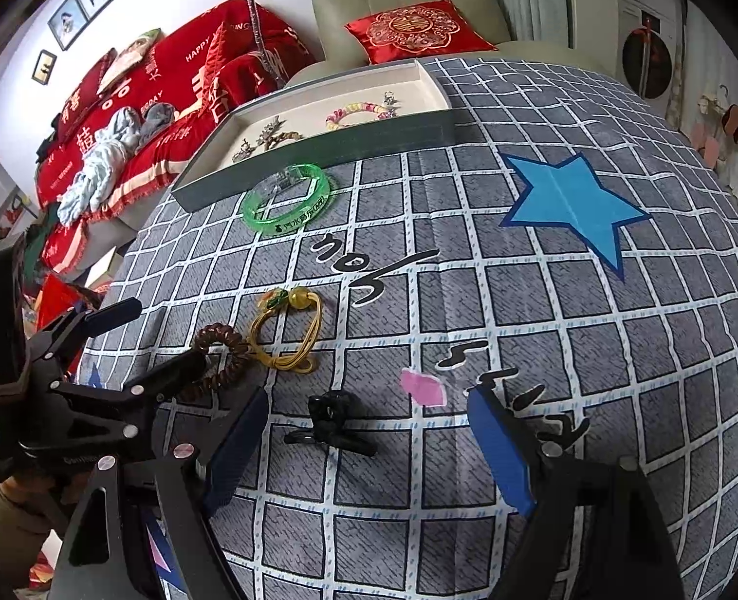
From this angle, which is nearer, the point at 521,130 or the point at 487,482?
the point at 487,482

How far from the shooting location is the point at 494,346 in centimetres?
13.7

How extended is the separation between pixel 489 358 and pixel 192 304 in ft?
0.689

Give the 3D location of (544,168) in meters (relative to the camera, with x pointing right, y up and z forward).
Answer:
(0.141, 0.107, 0.194)

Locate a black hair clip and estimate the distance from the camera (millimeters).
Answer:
[333, 421], 128 millimeters

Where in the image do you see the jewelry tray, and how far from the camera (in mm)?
[326,149], 234 mm

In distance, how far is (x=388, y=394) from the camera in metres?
0.138

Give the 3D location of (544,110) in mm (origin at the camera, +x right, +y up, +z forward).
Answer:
(196, 214, 243)

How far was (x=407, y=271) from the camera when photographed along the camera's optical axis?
6.78 inches

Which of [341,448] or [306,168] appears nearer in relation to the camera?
[341,448]

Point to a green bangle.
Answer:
(287,200)

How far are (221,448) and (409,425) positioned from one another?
0.086 metres

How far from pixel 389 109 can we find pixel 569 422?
32.5 cm

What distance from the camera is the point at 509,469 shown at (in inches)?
2.73

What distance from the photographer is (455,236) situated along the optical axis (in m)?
0.177

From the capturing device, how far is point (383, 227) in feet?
0.641

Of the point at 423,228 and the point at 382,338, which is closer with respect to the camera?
the point at 382,338

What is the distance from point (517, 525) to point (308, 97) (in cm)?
50.0

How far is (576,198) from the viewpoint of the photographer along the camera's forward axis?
0.567 ft

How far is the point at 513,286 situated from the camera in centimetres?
15.2
